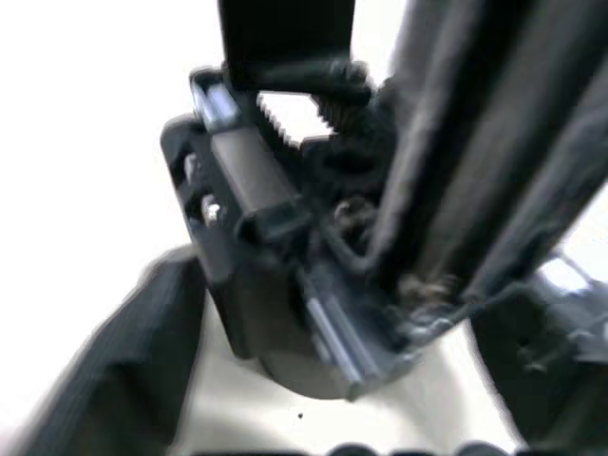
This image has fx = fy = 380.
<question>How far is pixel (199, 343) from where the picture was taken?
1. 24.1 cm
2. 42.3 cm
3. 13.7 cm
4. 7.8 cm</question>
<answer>4</answer>
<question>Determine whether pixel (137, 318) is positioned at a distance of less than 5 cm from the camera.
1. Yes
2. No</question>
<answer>2</answer>
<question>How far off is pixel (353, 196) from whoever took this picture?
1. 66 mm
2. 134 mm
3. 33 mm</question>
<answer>1</answer>
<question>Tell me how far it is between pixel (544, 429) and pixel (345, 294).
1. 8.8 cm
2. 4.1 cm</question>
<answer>2</answer>
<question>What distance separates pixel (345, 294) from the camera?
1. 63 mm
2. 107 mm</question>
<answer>1</answer>
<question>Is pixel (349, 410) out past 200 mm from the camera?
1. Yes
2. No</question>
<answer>2</answer>
